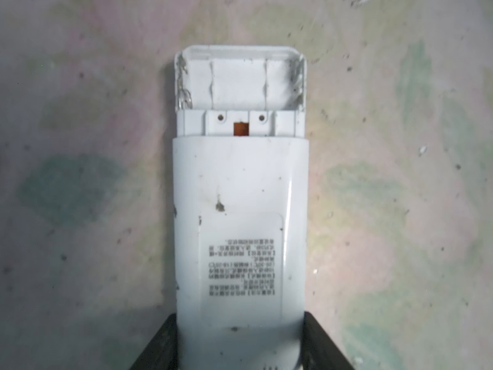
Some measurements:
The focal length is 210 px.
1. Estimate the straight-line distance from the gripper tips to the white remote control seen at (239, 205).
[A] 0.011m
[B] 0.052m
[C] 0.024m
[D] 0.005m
B
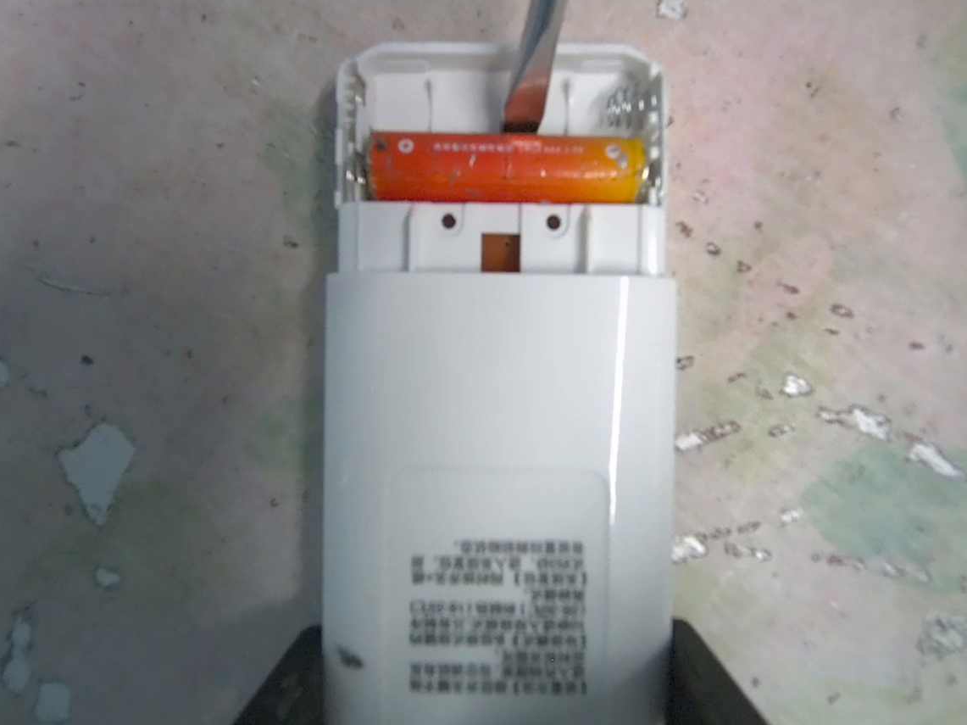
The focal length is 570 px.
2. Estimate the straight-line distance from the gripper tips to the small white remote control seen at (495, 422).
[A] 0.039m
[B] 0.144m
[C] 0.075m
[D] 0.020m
A
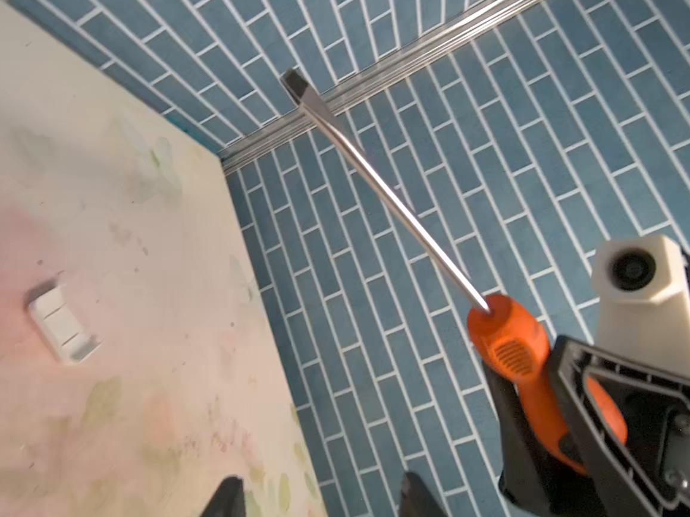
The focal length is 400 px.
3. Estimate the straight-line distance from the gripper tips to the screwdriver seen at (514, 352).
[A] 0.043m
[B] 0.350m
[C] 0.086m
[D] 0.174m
C
